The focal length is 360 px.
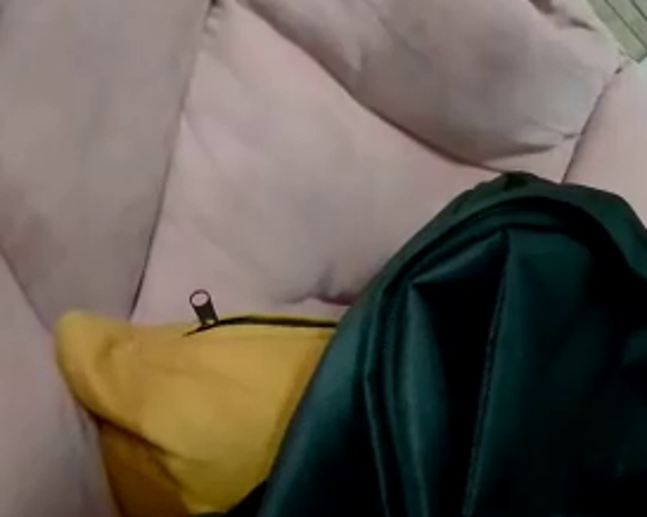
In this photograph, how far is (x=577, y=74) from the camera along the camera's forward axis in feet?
0.85

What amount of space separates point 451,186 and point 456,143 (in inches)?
1.39

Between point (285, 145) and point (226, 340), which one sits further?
point (285, 145)

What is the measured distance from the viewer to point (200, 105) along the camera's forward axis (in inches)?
7.78

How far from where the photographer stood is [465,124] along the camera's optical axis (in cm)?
26.6

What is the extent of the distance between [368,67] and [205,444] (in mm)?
230

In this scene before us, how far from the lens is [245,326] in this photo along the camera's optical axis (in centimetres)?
15.9

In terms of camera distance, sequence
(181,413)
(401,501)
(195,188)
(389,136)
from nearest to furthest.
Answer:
(401,501), (181,413), (195,188), (389,136)

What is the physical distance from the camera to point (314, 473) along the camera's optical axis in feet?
0.30

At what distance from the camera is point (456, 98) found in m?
0.25

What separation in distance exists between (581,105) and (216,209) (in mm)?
333

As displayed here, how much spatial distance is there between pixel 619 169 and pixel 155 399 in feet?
1.44

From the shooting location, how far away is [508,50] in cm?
23.3

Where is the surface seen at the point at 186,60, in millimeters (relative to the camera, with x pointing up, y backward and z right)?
(99, -182, -72)

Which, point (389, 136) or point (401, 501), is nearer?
point (401, 501)

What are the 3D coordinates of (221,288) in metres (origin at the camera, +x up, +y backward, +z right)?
(-0.015, -0.207, -0.057)

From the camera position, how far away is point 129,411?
0.12m

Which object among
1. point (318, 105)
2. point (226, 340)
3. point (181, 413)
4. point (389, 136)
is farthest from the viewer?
point (389, 136)

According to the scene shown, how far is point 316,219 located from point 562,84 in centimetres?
24.3

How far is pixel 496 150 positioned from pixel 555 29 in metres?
0.11

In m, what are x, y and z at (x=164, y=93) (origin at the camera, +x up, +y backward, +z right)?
(0.079, -0.175, -0.078)

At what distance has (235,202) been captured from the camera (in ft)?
0.69

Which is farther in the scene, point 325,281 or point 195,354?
point 325,281
